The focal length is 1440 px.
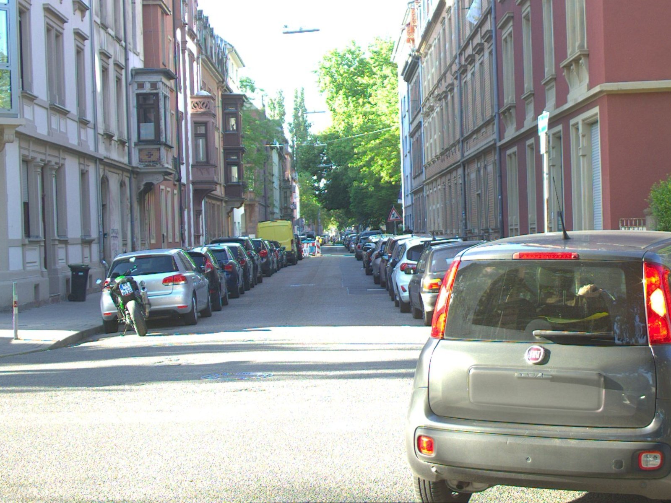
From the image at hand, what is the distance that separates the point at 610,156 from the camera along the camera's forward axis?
2845 cm

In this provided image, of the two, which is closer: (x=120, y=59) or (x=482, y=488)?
(x=482, y=488)

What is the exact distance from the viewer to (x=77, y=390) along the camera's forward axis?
567 inches

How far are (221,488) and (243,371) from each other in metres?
7.50

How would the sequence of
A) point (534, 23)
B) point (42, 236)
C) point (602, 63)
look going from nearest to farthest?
point (602, 63) < point (42, 236) < point (534, 23)

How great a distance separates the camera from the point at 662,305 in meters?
6.84

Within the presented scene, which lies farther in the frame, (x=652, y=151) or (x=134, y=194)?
(x=134, y=194)

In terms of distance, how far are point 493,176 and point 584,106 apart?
2153cm

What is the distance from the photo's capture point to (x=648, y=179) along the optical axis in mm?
26270

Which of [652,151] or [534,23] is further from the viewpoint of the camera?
[534,23]

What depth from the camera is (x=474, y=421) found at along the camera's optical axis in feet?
23.4

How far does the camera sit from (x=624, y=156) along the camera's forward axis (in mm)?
26327

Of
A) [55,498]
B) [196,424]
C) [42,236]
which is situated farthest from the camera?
[42,236]

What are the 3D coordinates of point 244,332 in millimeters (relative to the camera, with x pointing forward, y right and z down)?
(23797, -1503, 1325)

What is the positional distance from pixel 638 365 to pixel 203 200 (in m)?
62.1

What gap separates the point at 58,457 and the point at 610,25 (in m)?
19.3

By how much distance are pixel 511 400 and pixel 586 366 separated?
0.41 m

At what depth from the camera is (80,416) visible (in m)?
12.1

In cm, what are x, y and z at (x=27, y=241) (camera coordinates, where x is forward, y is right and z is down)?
(3119, -667, -22)

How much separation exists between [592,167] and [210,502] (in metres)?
23.2

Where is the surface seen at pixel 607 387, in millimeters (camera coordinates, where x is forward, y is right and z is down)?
(6861, 1303, 650)

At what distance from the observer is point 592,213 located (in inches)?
1194

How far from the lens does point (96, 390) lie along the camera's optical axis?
1432 cm
